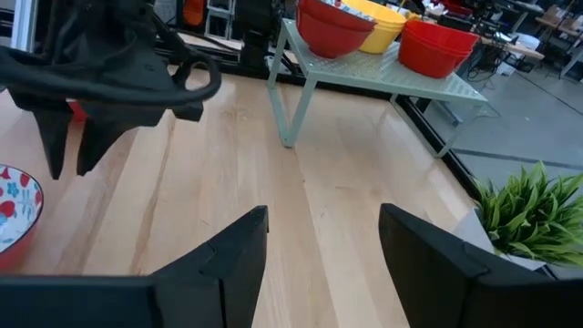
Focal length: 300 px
**What distance along the pointing axis separates the jaws from the red bowl at column 332, row 41? Tell me briefly.**
It's 343 millimeters.

**Does the hand have to go higher or lower in its camera image to point at the red bowl at column 332, row 41? Tell me briefly.**
Up, as the camera sees it.

**Estimate how far from the lens the small green potted plant at column 523, row 221 is. Tell me briefly.**
Around 287 millimeters.

**Horizontal and vertical move so the jaws point at the small green potted plant at column 523, row 221? Tell me briefly.**
Just 217 millimeters to the right and 97 millimeters down.

**Is the red bowl at column 332, row 41 right of the gripper or left of it? Tell me briefly.**
Right, as far as I can tell.

